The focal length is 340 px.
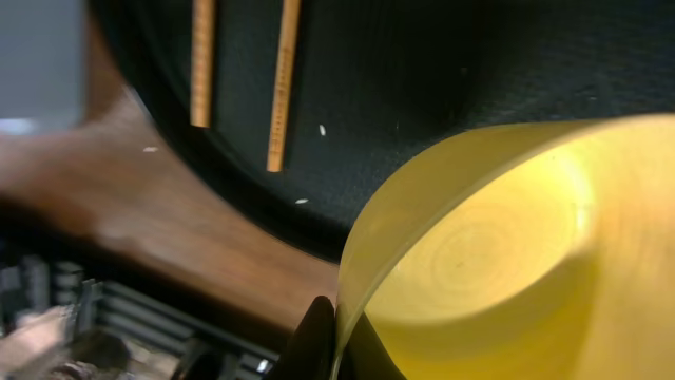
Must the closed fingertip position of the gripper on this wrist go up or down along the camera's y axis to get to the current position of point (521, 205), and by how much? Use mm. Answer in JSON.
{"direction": "up", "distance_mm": 29}

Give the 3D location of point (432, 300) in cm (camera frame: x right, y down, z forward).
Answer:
(3.8, 4.3, 13.1)

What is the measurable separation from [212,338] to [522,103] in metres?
0.277

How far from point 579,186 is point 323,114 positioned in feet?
0.430

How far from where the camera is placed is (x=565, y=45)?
166 millimetres

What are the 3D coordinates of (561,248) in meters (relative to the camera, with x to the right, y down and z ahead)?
(0.084, 0.022, 0.126)

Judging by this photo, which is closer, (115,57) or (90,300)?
(115,57)

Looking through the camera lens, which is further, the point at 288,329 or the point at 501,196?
the point at 288,329

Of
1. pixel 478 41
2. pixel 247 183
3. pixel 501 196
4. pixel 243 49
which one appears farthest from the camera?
pixel 247 183

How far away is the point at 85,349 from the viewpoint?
0.286m

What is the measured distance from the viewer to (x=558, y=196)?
11.9 cm

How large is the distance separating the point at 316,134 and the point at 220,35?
0.077 meters

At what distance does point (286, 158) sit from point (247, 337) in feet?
0.516

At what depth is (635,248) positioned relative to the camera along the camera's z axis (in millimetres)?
112

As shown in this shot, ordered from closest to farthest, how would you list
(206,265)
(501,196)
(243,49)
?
(501,196)
(243,49)
(206,265)

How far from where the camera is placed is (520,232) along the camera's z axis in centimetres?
12.5

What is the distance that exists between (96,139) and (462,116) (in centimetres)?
24.4

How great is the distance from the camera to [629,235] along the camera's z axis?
0.368 ft

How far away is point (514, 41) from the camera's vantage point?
0.555 ft

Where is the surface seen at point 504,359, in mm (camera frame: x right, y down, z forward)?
(64, 64, 128)

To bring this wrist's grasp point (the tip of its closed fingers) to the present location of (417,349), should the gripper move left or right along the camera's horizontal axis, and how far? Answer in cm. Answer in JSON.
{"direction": "right", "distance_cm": 3.1}

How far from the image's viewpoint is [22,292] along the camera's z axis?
0.282 m

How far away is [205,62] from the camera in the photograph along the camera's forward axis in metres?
0.197

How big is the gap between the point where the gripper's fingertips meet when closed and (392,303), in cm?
4.1

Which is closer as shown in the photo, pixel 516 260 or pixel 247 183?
pixel 516 260

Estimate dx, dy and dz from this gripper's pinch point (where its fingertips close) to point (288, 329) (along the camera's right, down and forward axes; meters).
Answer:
(-0.037, 0.080, 0.184)

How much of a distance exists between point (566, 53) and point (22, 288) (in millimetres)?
416
